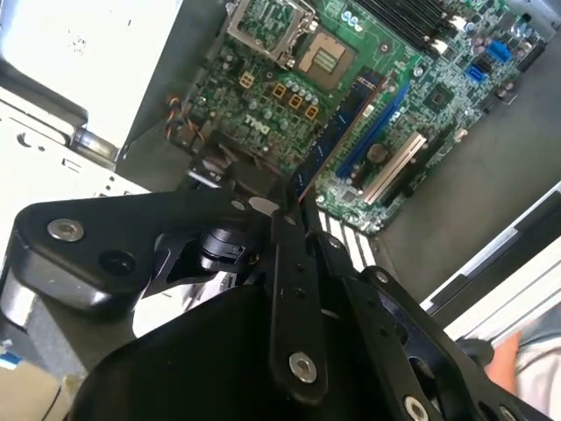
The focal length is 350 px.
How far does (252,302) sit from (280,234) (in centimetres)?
2.6

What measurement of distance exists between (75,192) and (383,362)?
0.21m

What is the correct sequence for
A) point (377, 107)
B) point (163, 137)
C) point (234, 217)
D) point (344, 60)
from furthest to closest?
1. point (377, 107)
2. point (344, 60)
3. point (163, 137)
4. point (234, 217)

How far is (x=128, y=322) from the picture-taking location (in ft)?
0.23

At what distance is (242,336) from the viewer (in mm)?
73

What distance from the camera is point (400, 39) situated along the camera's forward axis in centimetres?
30.6

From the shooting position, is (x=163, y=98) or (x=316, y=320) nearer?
(x=316, y=320)

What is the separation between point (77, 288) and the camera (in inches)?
2.54

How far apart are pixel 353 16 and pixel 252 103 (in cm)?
11.7

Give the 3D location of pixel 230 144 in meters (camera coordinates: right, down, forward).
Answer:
(-0.042, -0.056, 0.296)

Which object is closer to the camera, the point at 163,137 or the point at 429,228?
the point at 163,137

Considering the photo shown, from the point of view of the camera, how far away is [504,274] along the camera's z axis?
0.23 metres

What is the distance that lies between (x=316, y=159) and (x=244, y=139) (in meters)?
0.22

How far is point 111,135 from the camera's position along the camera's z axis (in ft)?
0.68

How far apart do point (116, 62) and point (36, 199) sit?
0.10 m

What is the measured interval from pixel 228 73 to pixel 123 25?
15.1 centimetres

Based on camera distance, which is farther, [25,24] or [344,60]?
[344,60]

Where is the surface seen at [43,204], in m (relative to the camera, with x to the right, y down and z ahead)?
(-0.050, -0.001, 0.073)

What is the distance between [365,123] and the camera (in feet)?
1.13

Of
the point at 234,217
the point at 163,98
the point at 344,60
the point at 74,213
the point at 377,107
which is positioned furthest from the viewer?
the point at 377,107

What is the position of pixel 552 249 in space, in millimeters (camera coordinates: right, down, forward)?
(173, 25, 217)

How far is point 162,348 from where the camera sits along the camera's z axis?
6.2 cm

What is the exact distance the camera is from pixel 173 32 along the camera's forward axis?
0.18m
